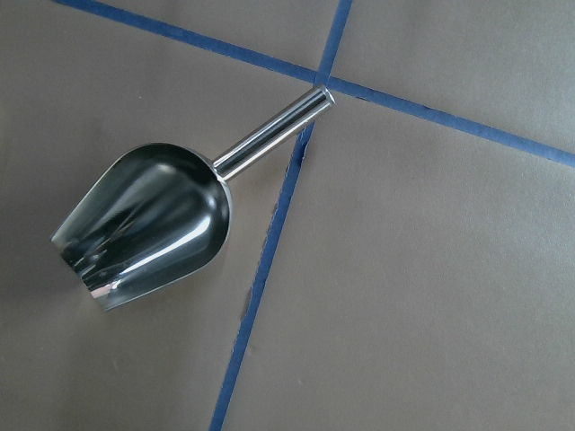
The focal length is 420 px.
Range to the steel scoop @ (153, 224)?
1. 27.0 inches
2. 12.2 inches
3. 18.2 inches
2
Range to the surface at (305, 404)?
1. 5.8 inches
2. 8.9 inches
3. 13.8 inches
3
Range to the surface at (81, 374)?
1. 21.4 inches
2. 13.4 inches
2
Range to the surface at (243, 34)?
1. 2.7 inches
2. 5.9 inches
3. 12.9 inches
3
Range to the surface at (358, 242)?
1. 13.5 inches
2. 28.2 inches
1
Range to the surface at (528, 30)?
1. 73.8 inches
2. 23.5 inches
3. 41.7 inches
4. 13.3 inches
4
